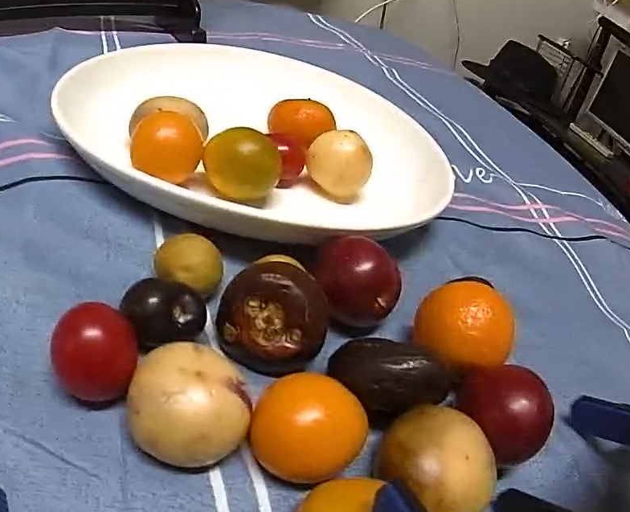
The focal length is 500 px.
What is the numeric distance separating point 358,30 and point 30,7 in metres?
0.468

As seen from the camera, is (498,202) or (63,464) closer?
(63,464)

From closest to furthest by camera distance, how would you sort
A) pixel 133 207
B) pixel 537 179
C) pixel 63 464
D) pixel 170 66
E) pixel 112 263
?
1. pixel 63 464
2. pixel 112 263
3. pixel 133 207
4. pixel 170 66
5. pixel 537 179

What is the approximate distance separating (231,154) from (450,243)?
147mm

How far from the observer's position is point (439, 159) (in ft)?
1.084

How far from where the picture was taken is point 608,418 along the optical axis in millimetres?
195

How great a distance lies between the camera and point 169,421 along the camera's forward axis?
0.131 m

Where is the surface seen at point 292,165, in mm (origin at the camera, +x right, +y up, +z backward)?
(-11, 51, -276)

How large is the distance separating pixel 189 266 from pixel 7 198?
0.112 meters

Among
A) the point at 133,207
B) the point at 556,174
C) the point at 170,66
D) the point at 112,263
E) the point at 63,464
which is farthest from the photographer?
the point at 556,174

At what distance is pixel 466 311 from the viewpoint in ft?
0.641

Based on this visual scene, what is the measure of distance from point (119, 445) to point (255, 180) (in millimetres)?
147

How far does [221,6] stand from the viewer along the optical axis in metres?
0.639

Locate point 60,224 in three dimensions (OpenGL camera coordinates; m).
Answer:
(-0.118, 0.018, -0.211)

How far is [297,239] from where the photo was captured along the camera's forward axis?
22.4cm

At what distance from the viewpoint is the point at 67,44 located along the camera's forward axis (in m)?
0.419

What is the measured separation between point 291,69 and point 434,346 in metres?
0.286

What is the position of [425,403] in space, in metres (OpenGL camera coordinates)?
(0.040, -0.049, -0.165)

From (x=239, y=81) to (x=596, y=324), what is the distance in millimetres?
321

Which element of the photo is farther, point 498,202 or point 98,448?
point 498,202

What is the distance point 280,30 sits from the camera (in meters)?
0.592

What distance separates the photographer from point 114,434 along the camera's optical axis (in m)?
0.141

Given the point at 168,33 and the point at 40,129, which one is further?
the point at 168,33
